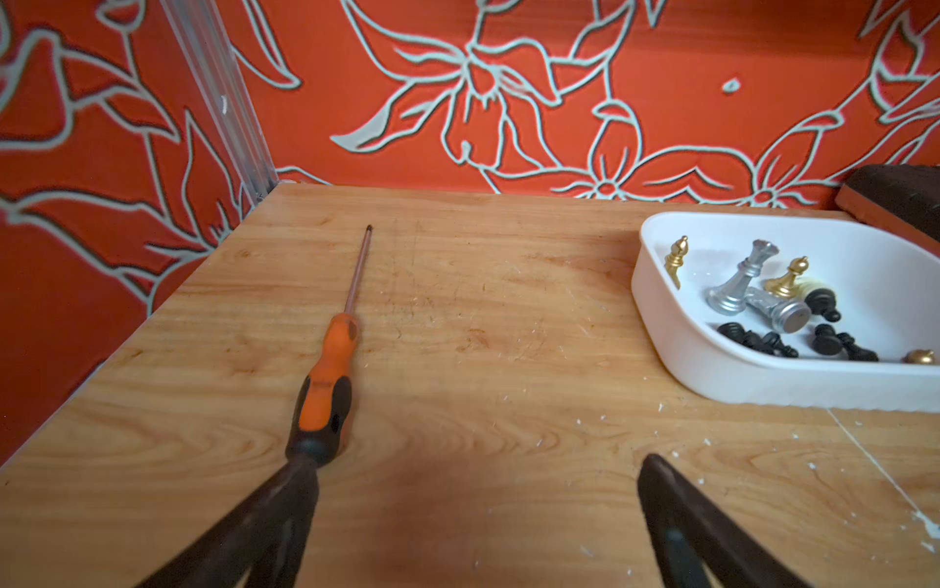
Input: Should the TCP slide left or right to align with the orange-handled screwdriver? Use a full sentence.
Output: In the photo, the orange-handled screwdriver is found to the left of the gripper.
Input: Work out how far left or right the storage box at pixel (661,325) is from the claw. [inches] Use a full sentence.
Output: The arm's lateral step to align the jaws with the storage box is 5.7 in right.
Input: Is the storage box still farther away than 10 in along the line the tool tip is pointing? Write 1 for yes and 0 for no.
Output: 0
Input: How much further along its pointing direction must the tool tip go to reach the level of the orange-handled screwdriver? [inches] Use a full sentence.
Output: Along the gripper's pointing direction, the orange-handled screwdriver lies ahead of the fingertips by 3.9 in.
